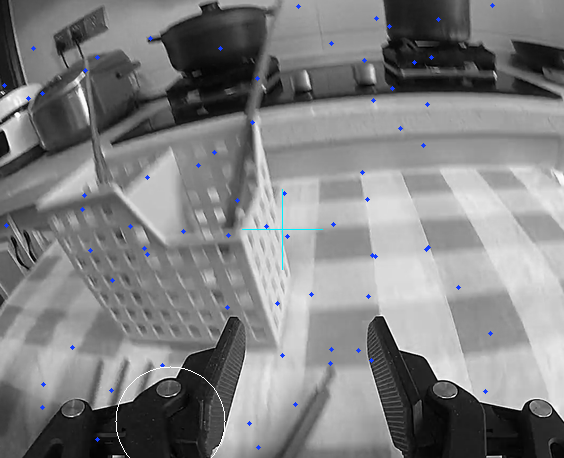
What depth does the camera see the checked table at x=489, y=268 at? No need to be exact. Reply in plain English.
Its depth is about 10 inches.
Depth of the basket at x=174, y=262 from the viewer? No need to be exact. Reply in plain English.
8 inches.
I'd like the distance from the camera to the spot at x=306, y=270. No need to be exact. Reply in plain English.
Its depth is about 12 inches.
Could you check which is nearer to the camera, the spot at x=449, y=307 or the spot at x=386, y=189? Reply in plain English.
It looks like the spot at x=449, y=307 is nearer.
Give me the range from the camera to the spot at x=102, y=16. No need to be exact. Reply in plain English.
Looks like 33 inches.
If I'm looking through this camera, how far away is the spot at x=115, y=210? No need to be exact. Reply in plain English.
Somewhere near 7 inches.
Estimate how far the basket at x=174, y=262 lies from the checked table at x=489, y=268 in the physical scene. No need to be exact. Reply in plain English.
approx 10 inches
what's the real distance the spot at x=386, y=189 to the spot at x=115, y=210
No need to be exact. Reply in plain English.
They're about 13 inches apart.
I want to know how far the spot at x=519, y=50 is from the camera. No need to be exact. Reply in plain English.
It's about 26 inches away.
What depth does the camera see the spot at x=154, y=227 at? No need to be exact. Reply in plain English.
The depth is 7 inches.
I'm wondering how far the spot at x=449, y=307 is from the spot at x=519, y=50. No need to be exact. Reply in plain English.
Around 35 inches, point to point.
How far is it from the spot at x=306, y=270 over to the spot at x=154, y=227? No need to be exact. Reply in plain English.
Looks like 6 inches.
